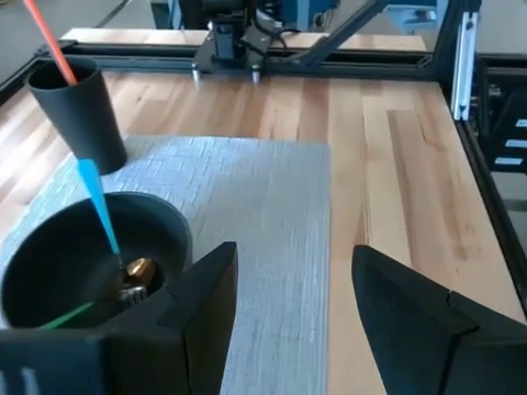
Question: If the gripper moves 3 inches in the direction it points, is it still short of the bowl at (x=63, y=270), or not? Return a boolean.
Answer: true

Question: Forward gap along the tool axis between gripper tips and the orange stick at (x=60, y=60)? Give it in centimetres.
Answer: Around 33.5 centimetres to go.

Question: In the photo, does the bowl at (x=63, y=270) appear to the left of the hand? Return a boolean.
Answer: true

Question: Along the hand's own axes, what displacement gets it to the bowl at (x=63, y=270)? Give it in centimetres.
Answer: It's 20.3 centimetres to the left, 11.8 centimetres down and 19.0 centimetres forward in the gripper's frame.

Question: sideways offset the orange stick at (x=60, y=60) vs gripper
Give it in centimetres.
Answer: Maybe 24.9 centimetres to the left.

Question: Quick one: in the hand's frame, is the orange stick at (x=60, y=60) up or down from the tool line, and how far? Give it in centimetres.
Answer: Move the gripper 6.9 centimetres up.

